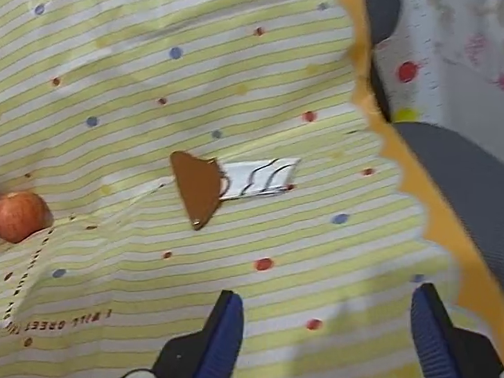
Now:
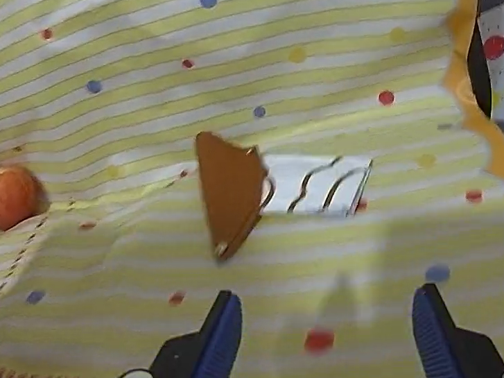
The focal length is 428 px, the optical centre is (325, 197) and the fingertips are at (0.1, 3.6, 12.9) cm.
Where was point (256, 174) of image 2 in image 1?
[217, 176]
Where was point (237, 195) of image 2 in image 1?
[205, 194]
